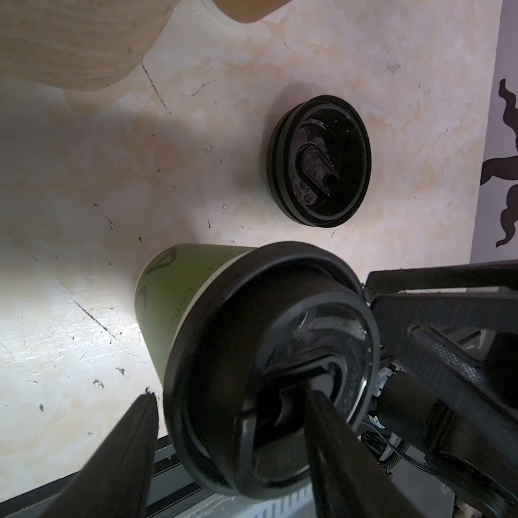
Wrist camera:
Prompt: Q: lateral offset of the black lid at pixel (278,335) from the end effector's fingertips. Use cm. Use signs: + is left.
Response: -1.6

